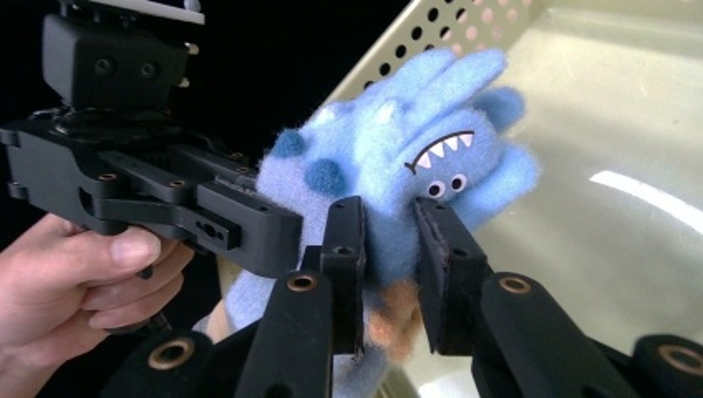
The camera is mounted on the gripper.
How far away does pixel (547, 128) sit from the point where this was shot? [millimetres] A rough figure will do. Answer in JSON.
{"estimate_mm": 218}
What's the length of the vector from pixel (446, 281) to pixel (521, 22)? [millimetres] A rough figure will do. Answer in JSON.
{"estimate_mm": 253}
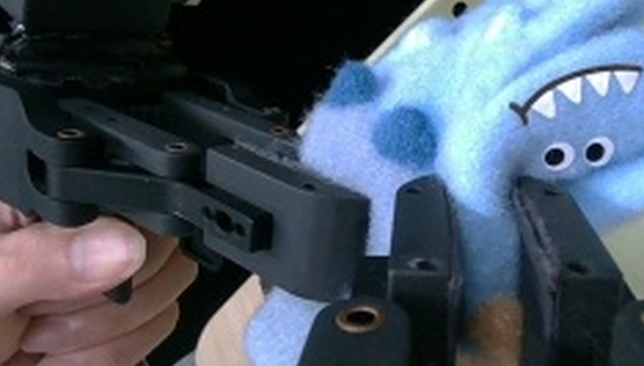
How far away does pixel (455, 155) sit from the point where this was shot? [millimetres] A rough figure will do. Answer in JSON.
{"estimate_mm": 99}
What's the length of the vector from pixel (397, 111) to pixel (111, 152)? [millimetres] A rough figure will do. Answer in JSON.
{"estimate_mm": 70}
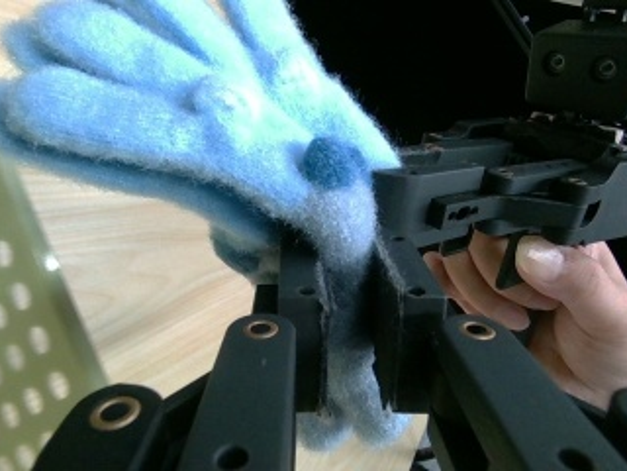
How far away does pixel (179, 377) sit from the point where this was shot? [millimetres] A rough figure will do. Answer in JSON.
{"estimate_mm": 240}
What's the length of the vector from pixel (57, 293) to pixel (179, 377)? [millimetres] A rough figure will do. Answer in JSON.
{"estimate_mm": 128}
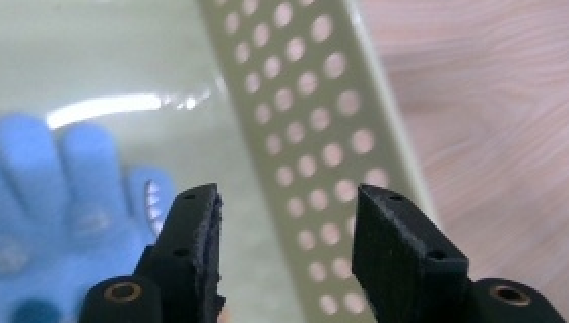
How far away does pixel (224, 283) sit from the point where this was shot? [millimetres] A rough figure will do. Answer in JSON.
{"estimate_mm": 194}
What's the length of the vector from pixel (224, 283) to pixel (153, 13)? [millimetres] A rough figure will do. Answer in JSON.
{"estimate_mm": 132}
